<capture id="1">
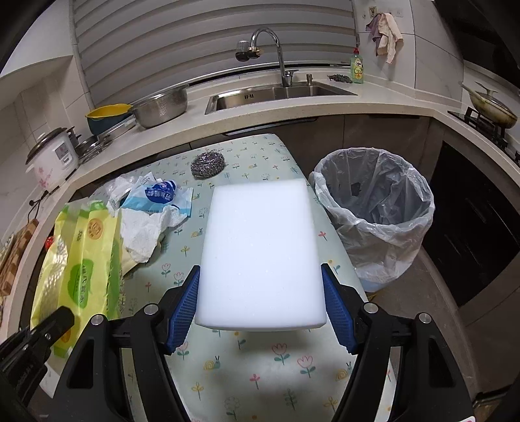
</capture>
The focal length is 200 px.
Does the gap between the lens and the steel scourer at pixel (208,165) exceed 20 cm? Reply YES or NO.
YES

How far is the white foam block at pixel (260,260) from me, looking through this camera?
10.9 cm, roughly.

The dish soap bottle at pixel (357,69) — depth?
Maybe 77.7 cm.

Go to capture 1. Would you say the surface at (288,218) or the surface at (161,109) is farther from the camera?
Probably the surface at (161,109).

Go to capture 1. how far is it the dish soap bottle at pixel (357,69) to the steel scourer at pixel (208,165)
Looks like 102.4 cm.

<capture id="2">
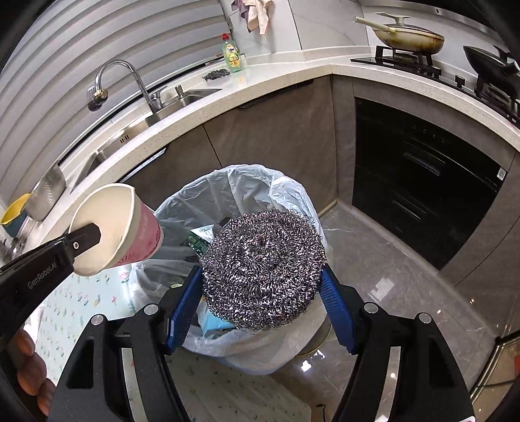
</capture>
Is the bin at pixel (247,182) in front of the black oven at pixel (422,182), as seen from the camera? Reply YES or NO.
YES

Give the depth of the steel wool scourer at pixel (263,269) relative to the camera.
10.5 cm from the camera.

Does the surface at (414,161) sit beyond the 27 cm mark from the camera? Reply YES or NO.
YES

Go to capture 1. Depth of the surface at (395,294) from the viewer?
I'd estimate 82.1 cm.

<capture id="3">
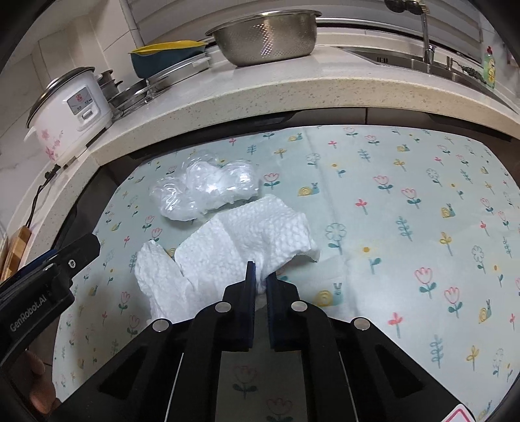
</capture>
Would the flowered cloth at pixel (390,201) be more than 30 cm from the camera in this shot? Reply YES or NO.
NO

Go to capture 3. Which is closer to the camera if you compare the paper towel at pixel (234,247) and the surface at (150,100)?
The paper towel at pixel (234,247) is closer to the camera.

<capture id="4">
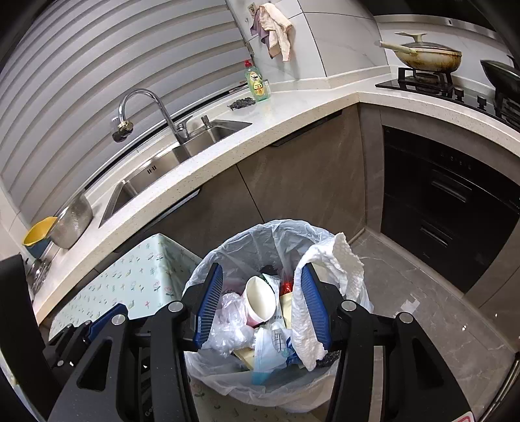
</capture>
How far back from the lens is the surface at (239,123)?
Maybe 62.5 cm.

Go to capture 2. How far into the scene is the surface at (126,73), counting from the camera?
The surface at (126,73) sits about 61.5 cm away.

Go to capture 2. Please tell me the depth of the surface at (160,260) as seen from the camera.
Around 27.0 cm.

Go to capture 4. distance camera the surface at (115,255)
Its depth is about 42.5 cm.

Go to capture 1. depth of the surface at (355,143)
About 64.9 cm from the camera.

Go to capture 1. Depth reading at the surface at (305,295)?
Depth: 9.4 cm.

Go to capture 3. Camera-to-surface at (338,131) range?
It's about 22.6 cm away.

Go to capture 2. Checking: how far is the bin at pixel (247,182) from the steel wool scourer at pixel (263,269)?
Around 21.4 cm, point to point.

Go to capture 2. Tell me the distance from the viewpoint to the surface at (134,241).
Close to 12.0 cm.

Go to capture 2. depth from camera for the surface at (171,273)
Close to 28.4 cm.

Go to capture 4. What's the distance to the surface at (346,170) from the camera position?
About 71.8 cm.

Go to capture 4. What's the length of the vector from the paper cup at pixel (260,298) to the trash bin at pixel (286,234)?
It comes to 11.7 cm.

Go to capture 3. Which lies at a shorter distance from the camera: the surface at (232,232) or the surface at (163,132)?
Closer: the surface at (232,232)

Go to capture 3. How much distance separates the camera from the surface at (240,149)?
Roughly 25.0 cm.

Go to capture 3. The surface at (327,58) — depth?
Looks like 28.0 cm.

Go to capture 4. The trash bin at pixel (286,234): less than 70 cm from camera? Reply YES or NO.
YES

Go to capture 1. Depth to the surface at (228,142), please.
About 53.9 cm from the camera.

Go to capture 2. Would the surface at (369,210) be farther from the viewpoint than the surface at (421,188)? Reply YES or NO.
YES

